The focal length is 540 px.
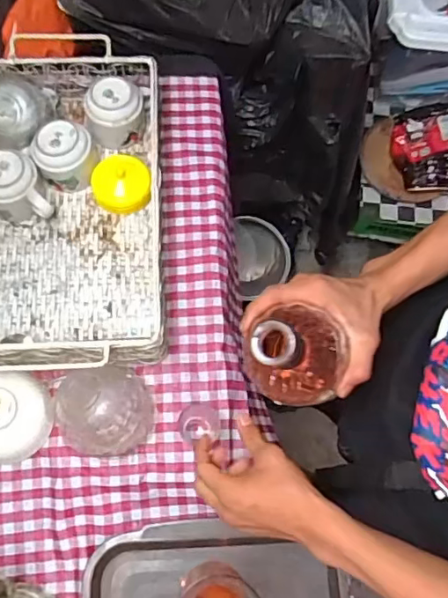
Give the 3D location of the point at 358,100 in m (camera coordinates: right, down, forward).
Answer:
(0.227, -0.336, 0.940)

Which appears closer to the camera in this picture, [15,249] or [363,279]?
[363,279]

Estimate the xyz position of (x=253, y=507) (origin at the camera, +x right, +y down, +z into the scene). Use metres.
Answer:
(0.024, 0.180, 0.455)

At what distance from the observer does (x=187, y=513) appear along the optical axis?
2.099 ft

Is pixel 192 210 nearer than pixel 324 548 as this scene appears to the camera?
No

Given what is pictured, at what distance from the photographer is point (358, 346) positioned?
0.47 m

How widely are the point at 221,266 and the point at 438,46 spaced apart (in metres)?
0.74

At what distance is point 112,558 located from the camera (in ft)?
1.99

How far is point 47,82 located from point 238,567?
2.252ft

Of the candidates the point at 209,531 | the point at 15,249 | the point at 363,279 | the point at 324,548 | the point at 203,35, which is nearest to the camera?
the point at 324,548

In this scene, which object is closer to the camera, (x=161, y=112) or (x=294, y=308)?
(x=294, y=308)

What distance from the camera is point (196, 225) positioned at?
73.0cm

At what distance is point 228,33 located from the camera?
0.81 m

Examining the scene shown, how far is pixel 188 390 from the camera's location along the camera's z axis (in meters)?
0.66

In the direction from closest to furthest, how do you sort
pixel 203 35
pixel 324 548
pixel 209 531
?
1. pixel 324 548
2. pixel 209 531
3. pixel 203 35

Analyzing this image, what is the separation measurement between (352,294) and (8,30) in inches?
29.19

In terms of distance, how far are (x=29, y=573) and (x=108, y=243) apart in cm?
41.5

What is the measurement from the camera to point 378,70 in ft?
4.15

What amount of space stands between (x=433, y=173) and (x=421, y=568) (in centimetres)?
90.3

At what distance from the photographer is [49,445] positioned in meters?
0.63

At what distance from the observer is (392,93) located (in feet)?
4.05

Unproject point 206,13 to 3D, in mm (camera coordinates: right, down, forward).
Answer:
(-28, -406, 781)

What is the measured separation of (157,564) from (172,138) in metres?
0.57
